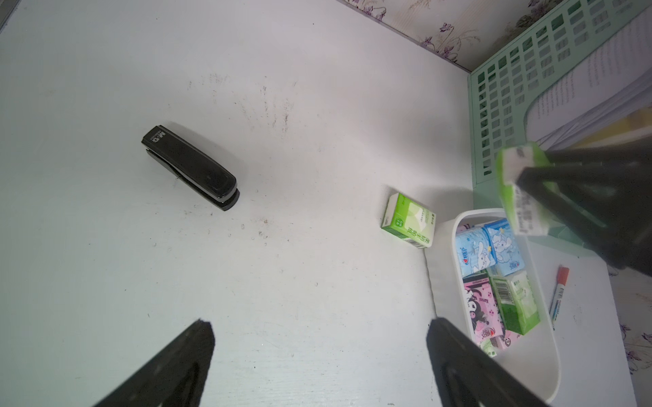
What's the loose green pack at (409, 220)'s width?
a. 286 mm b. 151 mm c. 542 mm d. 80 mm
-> d. 80 mm
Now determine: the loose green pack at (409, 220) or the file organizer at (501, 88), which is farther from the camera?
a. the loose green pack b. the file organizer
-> b. the file organizer
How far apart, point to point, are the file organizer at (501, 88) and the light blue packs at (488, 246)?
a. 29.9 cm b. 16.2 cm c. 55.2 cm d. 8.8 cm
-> a. 29.9 cm
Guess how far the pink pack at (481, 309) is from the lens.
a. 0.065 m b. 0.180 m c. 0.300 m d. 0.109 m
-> c. 0.300 m
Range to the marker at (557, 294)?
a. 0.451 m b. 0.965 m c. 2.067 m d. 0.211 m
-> a. 0.451 m
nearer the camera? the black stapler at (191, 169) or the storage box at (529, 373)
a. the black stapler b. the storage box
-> a. the black stapler
